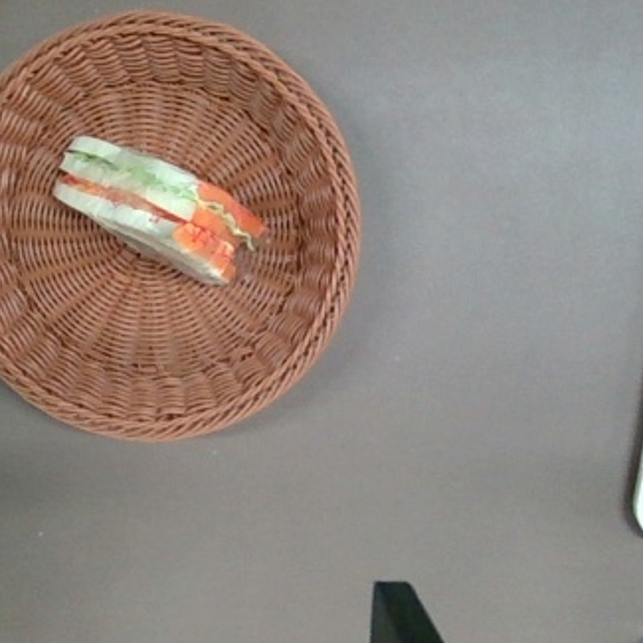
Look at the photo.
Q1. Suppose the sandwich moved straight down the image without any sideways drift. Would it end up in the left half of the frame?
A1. yes

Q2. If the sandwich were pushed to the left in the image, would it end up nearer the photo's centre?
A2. no

